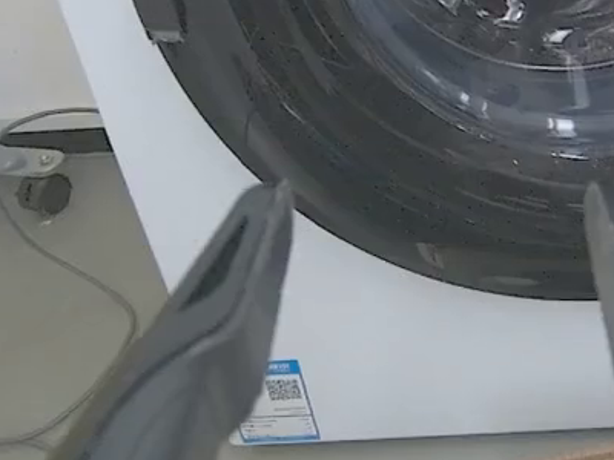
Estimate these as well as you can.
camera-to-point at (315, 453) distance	71.0 centimeters
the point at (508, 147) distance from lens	45.4 centimeters
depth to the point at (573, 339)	55.6 centimeters
